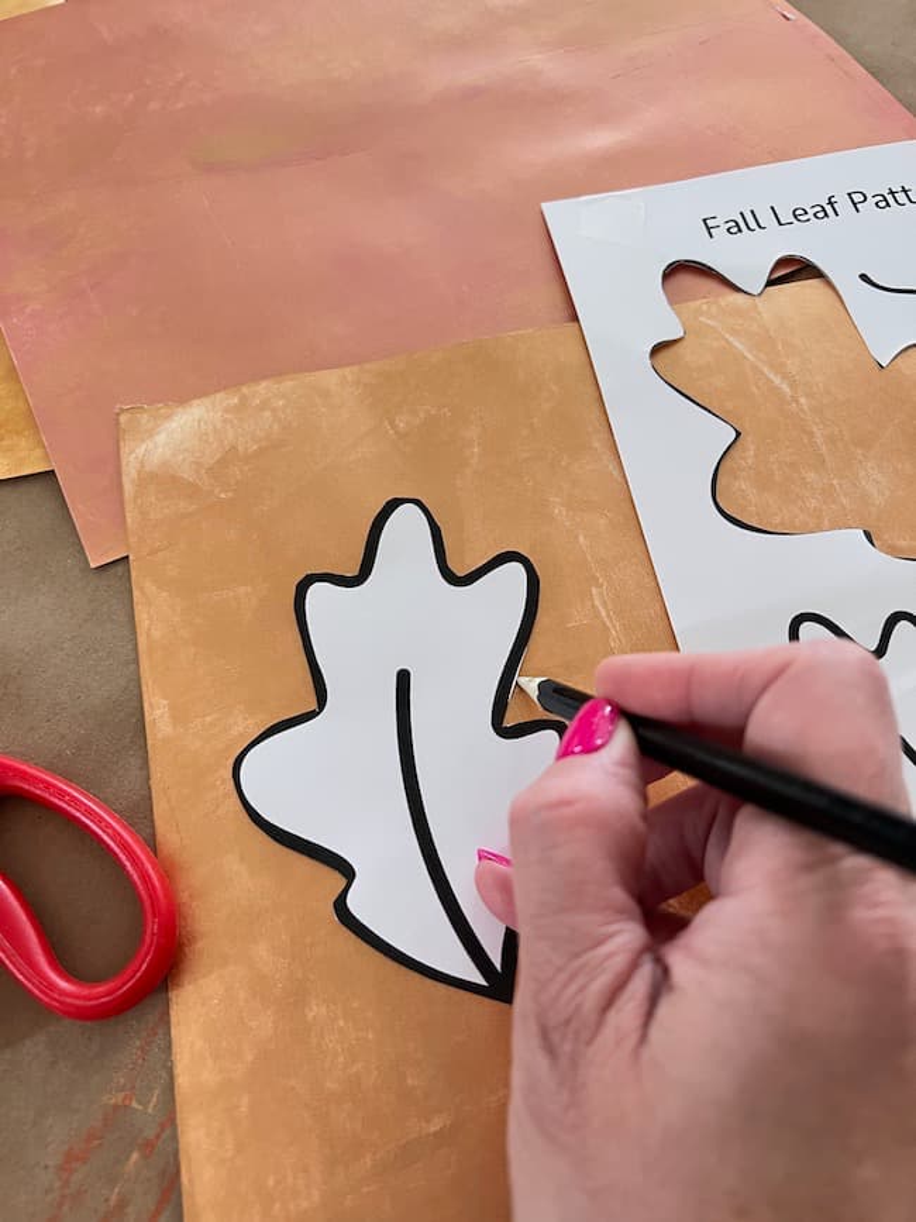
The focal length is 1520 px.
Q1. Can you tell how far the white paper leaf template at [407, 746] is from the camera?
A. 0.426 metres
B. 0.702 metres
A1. A

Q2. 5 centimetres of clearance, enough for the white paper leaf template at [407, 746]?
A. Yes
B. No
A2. B

